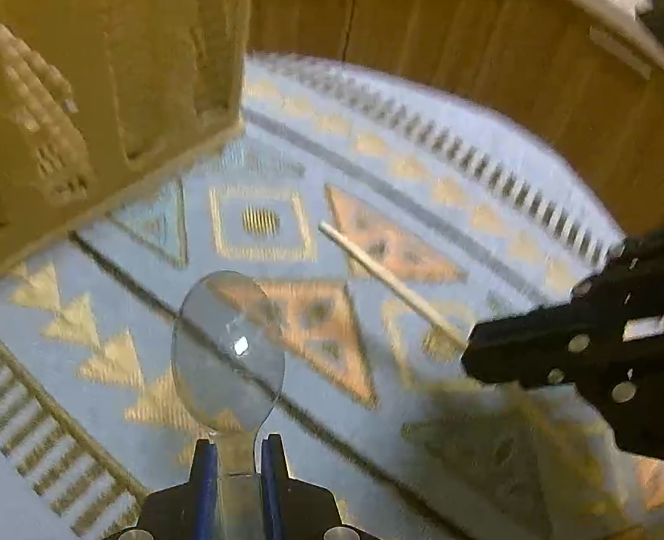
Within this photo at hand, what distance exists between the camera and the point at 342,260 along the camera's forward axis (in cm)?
22.3

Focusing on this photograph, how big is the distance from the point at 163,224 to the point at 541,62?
3.091 feet

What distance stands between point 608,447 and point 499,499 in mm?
81

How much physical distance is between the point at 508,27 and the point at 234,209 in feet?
3.021

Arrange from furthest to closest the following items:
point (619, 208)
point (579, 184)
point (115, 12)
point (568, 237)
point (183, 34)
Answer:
point (619, 208), point (579, 184), point (568, 237), point (183, 34), point (115, 12)

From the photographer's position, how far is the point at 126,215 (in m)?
0.213

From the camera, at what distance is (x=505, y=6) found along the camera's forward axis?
0.820 metres

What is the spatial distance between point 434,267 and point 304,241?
0.069m

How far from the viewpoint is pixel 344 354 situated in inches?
7.59

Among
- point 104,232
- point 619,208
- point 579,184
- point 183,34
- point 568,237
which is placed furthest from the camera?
point 619,208

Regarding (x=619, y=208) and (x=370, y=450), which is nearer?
(x=370, y=450)

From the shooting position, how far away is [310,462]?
0.161 meters

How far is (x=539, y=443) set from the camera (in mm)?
188

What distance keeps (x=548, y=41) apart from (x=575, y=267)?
79.1cm

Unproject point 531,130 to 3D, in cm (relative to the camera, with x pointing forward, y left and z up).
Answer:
(95.4, -47.1, 33.3)

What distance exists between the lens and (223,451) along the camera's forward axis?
0.123m

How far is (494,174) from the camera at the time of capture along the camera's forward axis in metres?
0.301

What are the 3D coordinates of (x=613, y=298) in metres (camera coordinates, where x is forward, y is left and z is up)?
(0.139, -0.100, -0.005)

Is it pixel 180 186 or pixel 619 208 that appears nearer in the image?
pixel 180 186

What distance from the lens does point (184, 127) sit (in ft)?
0.743

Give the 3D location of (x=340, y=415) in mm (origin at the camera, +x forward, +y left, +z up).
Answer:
(176, -5, -57)

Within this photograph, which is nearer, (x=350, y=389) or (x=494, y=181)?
(x=350, y=389)

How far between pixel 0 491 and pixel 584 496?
0.258 m
